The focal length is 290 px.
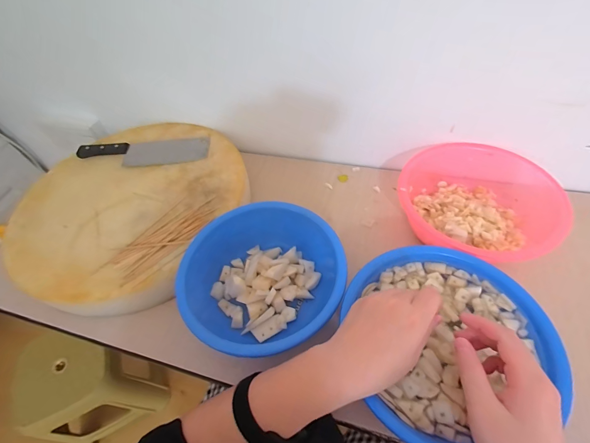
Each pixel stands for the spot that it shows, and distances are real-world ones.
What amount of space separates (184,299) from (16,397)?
2.719ft

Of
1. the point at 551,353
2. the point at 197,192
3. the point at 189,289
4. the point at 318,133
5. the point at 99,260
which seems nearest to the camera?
the point at 551,353

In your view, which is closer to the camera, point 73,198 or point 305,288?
point 305,288

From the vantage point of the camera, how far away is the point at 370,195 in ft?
1.793

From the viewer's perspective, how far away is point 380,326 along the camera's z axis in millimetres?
263

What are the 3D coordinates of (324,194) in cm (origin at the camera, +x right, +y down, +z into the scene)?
(5.8, -5.2, 55.9)

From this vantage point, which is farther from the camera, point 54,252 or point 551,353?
point 54,252

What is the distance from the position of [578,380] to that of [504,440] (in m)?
0.230

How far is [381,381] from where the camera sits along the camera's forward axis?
0.818 feet

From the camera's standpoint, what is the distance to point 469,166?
1.678 feet

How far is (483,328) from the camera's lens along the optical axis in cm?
26.1

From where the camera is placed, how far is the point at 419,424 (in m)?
0.282

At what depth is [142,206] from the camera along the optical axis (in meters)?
0.515

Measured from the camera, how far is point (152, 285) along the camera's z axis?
1.357 feet

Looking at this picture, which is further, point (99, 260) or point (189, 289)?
point (99, 260)

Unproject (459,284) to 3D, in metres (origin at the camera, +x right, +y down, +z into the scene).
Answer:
(0.208, 0.079, 0.361)

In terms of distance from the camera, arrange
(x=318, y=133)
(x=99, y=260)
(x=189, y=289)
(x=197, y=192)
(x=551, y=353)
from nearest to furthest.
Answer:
(x=551, y=353) → (x=189, y=289) → (x=99, y=260) → (x=197, y=192) → (x=318, y=133)

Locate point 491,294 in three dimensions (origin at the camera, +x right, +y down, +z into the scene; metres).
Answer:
(0.243, 0.090, 0.352)

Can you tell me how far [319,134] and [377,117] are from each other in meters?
0.184

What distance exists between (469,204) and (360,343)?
33.5cm

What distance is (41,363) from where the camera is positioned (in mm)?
826

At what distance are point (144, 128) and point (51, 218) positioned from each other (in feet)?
0.884

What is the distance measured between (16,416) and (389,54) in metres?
1.419
